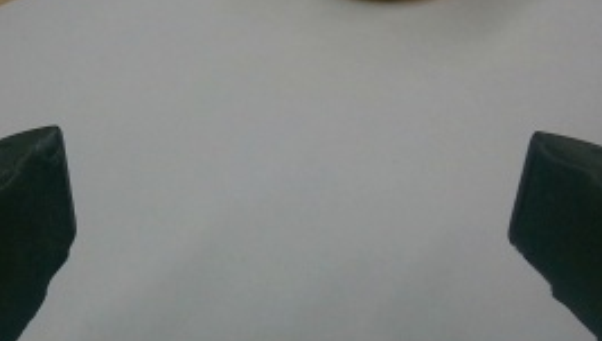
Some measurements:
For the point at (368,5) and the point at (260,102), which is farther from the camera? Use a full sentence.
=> Of the pair the point at (368,5) and the point at (260,102), the one farther out is the point at (368,5).
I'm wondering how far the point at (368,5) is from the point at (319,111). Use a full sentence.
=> The Euclidean distance from the point at (319,111) to the point at (368,5) measures 0.109 meters.
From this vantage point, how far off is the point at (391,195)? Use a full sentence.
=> The point at (391,195) lies at roughly 0.193 meters from the camera.
